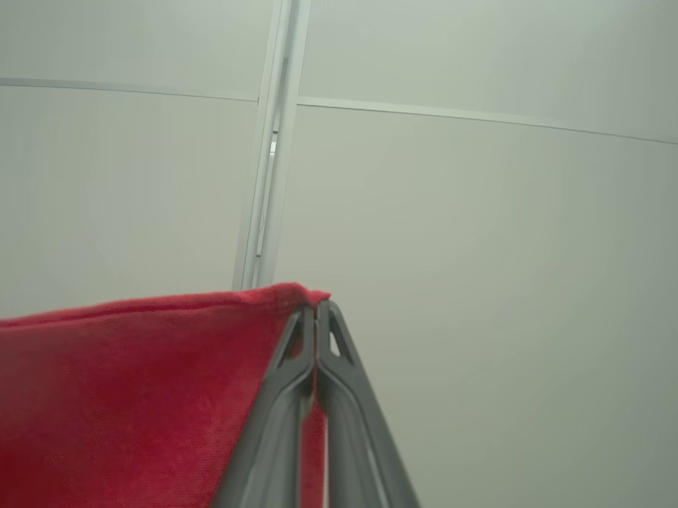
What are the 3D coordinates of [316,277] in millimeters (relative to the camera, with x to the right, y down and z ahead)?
(-44, 45, 652)

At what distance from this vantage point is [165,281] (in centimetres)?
64.3

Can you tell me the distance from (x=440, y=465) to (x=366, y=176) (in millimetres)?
533

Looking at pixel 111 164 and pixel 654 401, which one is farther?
pixel 111 164

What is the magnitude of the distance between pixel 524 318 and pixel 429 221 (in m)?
0.239

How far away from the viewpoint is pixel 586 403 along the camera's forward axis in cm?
59.8

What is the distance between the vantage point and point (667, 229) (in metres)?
0.656

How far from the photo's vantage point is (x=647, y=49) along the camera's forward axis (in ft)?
2.302

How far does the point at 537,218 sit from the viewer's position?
26.29 inches

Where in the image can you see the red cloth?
[71,394]

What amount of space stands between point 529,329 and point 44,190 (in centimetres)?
97.6

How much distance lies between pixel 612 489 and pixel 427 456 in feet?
1.013

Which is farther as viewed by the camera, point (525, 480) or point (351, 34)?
point (351, 34)

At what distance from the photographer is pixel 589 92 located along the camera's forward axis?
2.255ft

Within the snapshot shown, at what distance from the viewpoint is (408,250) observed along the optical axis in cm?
66.1

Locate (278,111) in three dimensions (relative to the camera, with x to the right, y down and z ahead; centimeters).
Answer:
(-12.1, -28.1, 70.1)

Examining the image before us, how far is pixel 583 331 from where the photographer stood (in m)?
0.627
